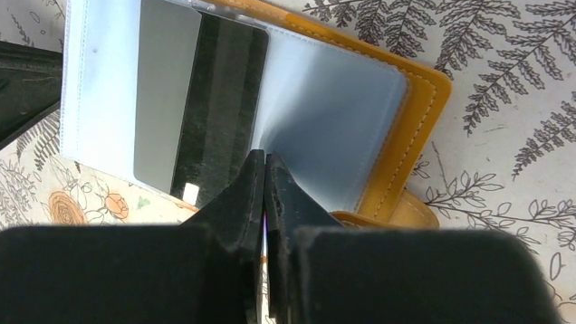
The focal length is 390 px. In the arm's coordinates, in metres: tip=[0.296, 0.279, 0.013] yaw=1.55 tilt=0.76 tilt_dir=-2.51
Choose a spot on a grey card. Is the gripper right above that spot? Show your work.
Grey card: pixel (165, 91)
Going straight down, the gripper lands at: (277, 152)
Offset right in the picture ≈ -0.042 m
Offset up in the picture ≈ 0.023 m
Picture right, in the arm's axes = (cos(yaw), sin(yaw)) = (cos(1.55), sin(1.55)) = (0.021, 1.000)
Picture up, in the arm's axes = (-sin(yaw), cos(yaw)) = (-1.000, 0.021)
Move = offset right × picture right + offset up × picture up = -0.042 × (0.021, 1.000) + 0.023 × (-1.000, 0.021) = (-0.024, -0.042) m
New position = tip + move = (0.296, 0.279) + (-0.024, -0.042) = (0.272, 0.237) m
Distance to move = √((-0.024)² + (-0.042)²) = 0.048 m
Lined up (within 0.02 m)? 0.048 ≥ 0.02, so no
